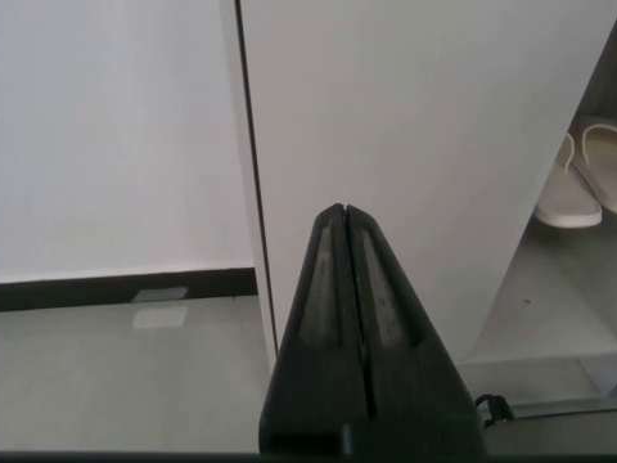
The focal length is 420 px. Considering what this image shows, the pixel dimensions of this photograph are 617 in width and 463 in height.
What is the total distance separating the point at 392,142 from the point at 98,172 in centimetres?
54.4

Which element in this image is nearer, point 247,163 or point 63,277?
point 247,163

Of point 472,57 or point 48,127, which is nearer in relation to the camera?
point 472,57

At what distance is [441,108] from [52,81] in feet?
1.81

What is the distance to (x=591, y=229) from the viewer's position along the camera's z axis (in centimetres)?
72.9

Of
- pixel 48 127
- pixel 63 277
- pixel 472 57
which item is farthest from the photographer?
pixel 63 277

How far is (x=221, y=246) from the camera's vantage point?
0.85 meters

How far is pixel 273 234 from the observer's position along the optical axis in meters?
0.45

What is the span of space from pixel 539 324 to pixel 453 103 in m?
0.48

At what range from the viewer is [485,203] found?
440 millimetres

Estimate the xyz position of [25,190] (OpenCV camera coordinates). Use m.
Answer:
(-0.488, -0.070, 0.723)

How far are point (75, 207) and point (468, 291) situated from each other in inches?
26.47

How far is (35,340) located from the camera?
33.28 inches

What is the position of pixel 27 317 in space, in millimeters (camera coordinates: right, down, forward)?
(-599, 183, 891)

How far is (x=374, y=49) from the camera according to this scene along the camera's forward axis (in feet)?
1.08

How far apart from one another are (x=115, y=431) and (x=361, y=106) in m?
0.69

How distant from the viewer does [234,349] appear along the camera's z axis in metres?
0.83

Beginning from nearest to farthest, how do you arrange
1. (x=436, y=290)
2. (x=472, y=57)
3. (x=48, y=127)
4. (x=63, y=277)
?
(x=472, y=57) < (x=436, y=290) < (x=48, y=127) < (x=63, y=277)

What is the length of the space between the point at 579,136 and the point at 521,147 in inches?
10.39

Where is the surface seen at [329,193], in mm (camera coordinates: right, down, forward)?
(21, -38, 420)

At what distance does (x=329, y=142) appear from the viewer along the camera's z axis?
0.38m

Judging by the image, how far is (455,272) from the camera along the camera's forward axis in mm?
507

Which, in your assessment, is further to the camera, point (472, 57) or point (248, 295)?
point (248, 295)
